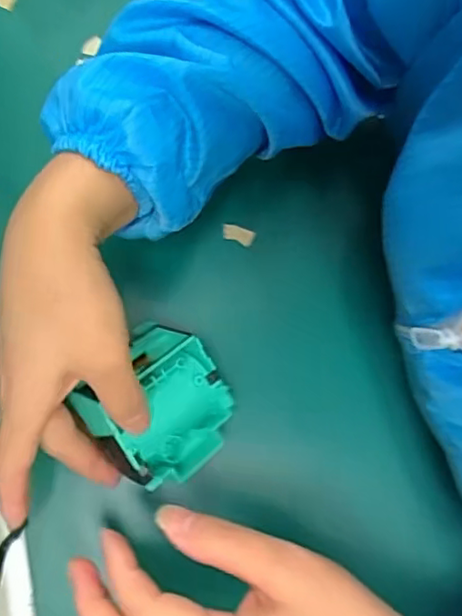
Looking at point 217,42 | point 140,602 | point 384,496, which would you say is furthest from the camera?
point 384,496

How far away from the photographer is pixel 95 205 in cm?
27.6

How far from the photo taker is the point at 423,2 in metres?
0.277

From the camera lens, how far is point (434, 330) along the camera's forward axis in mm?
286

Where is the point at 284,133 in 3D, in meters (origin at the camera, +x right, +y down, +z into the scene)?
(0.030, -0.100, 0.335)

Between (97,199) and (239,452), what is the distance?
0.769ft

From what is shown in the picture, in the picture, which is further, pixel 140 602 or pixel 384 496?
pixel 384 496

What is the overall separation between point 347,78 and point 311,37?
0.121ft

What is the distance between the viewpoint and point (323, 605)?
273mm

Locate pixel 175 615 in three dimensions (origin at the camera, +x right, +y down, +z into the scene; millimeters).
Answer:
(-24, 126, 265)

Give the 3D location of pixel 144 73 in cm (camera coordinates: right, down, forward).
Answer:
(-4.2, -11.3, 27.7)

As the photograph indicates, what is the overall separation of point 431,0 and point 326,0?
0.170 ft

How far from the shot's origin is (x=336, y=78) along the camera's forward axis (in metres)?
0.329

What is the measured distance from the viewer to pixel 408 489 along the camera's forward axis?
16.80 inches

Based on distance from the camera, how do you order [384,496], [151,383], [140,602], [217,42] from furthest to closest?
[384,496]
[151,383]
[217,42]
[140,602]

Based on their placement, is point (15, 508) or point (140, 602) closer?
point (140, 602)

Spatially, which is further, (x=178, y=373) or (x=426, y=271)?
(x=178, y=373)

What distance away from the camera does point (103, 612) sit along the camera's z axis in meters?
0.282

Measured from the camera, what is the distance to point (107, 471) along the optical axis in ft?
1.136

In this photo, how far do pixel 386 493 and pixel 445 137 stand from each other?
0.250 m

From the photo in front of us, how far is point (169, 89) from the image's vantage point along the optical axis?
284 mm
